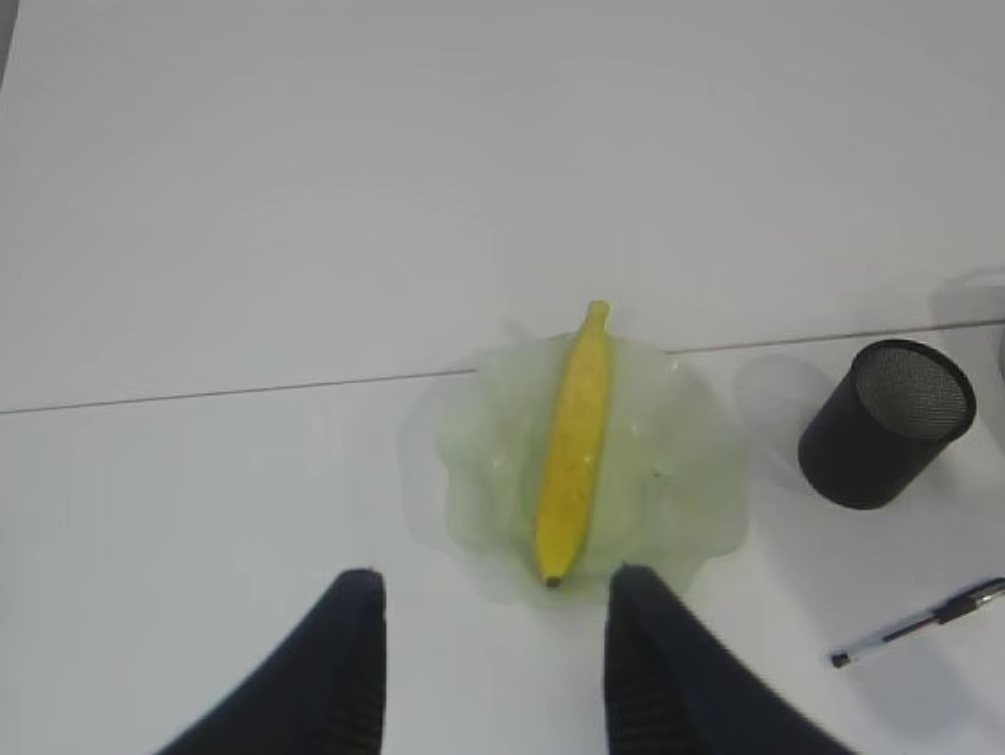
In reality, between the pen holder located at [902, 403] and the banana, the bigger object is the banana.
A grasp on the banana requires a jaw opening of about four centimetres.
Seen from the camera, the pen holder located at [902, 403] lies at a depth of sixty-one centimetres.
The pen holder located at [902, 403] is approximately eight centimetres in width.
